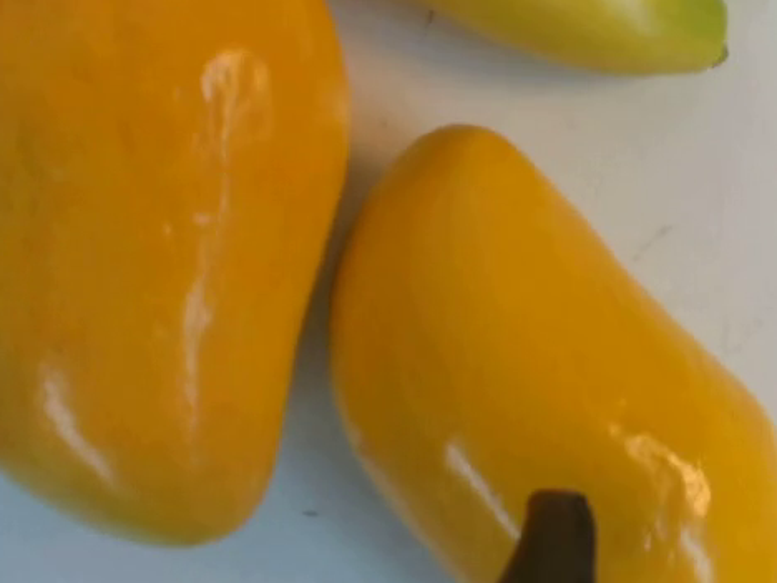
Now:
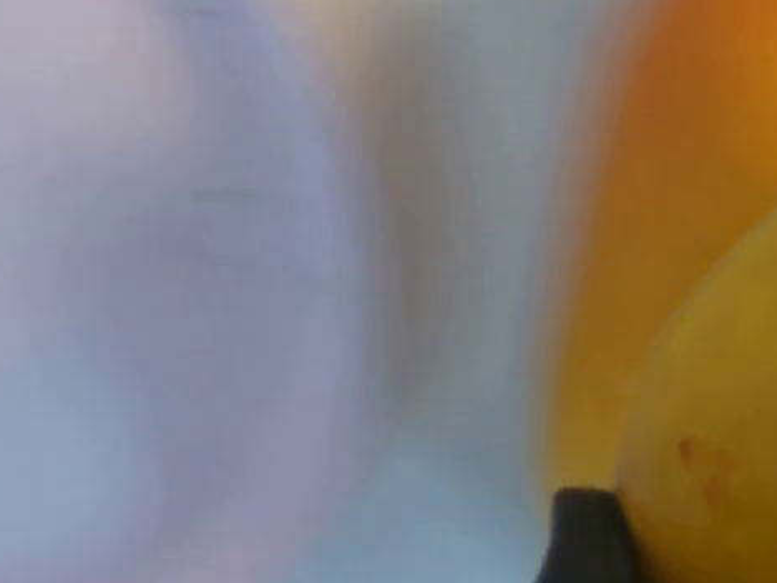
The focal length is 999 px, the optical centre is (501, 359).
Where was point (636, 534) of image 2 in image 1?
on the gripper
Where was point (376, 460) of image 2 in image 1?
out of view
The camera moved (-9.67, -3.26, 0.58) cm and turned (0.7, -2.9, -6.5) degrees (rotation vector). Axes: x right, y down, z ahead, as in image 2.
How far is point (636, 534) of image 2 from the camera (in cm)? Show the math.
Same point in image 1: it moves with the camera, so can't triangulate
Depth ≈ 9.9 cm
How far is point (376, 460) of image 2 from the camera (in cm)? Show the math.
Same point in image 1: out of view, so can't triangulate
Depth ≈ 18.6 cm
